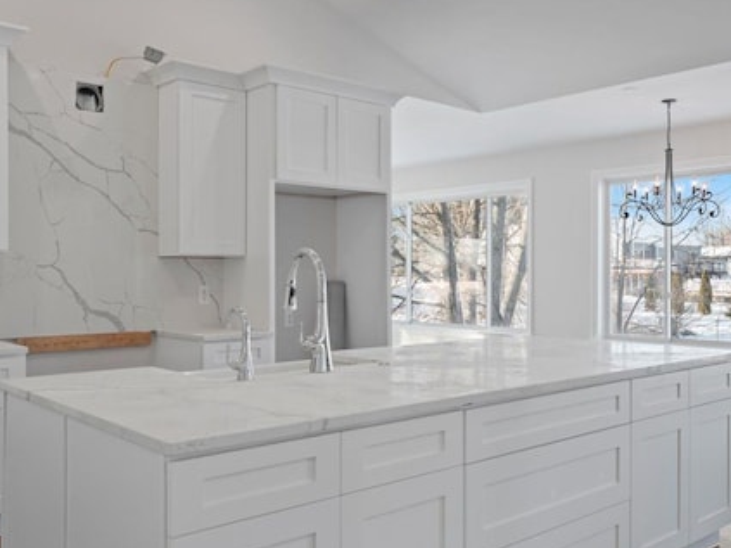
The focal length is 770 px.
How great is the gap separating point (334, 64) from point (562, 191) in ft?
10.8

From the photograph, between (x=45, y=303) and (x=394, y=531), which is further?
(x=45, y=303)

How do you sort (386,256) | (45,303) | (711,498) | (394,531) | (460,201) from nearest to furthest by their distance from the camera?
(394,531) → (711,498) → (45,303) → (386,256) → (460,201)

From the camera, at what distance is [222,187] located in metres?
4.55

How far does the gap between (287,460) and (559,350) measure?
70.1 inches

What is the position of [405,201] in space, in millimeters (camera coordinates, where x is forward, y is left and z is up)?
(9678, -508, 916)

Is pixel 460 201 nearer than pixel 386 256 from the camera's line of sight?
No

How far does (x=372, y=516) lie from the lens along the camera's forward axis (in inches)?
73.2

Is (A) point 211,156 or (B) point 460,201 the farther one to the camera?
(B) point 460,201

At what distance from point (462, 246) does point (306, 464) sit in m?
7.38

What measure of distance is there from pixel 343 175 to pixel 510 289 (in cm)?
412

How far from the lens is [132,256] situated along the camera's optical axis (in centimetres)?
446

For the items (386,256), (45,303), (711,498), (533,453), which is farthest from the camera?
(386,256)

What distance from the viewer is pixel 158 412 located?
184 cm

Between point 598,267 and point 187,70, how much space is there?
15.1 feet

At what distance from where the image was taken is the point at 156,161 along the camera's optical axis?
452 cm

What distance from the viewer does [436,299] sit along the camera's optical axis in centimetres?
933

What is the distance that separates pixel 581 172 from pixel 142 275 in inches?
185

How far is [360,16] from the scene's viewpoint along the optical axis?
5379 millimetres

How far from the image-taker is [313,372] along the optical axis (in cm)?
258

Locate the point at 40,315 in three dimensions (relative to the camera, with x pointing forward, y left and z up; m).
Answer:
(4.15, 1.68, -0.22)

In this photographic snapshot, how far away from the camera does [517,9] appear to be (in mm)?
4701

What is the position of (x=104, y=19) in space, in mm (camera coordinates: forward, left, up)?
(4432, 1453, 1423)
